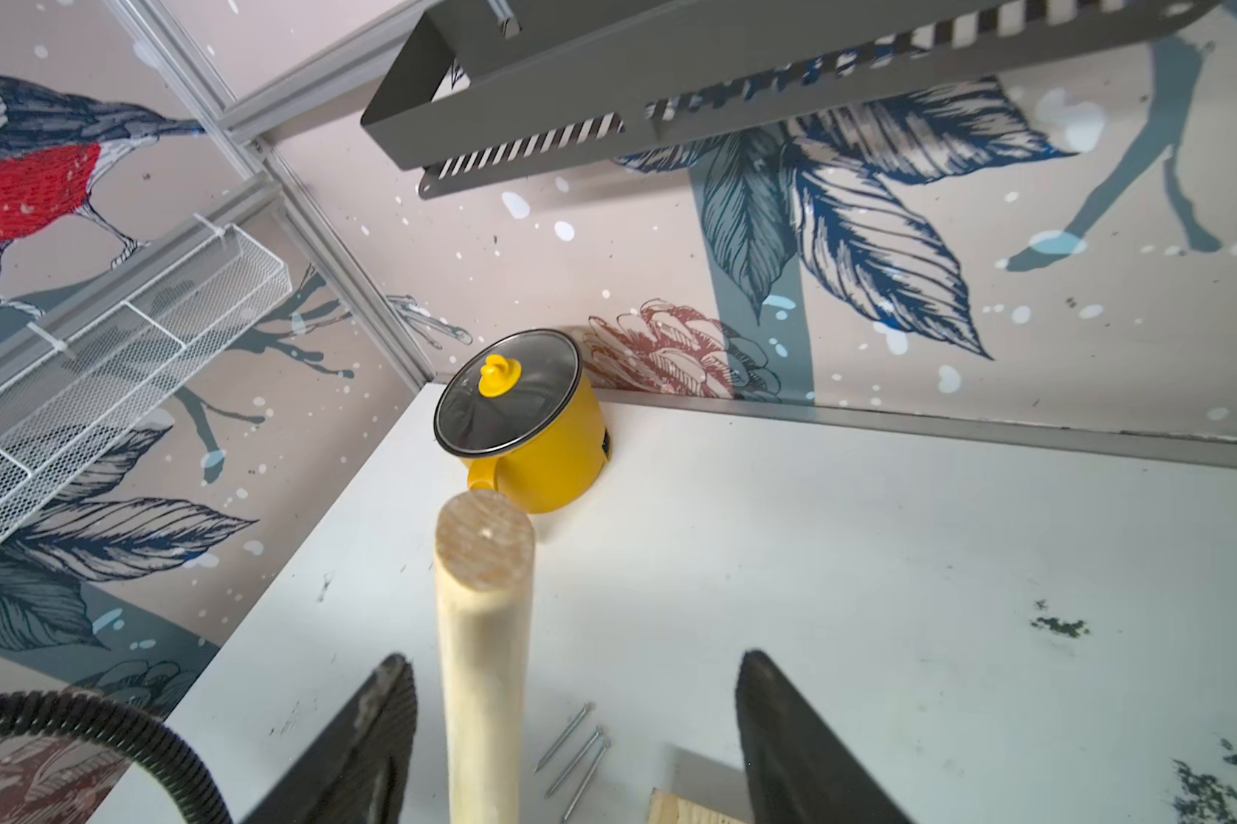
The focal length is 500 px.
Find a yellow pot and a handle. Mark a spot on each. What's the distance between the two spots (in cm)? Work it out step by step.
Yellow pot: pixel (517, 421), depth ≈ 48.1 cm
Handle: pixel (483, 470), depth ≈ 46.6 cm
Gap across the image ≈ 5.1 cm
Depth gap = 48.1 − 46.6 = 1.5 cm
Straight-line distance = √(gap across the image² + depth gap²) = √(5.1² + 1.5²) = 5.3 cm
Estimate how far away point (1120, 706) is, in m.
0.29
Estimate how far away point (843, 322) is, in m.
0.46
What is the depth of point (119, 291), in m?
0.53
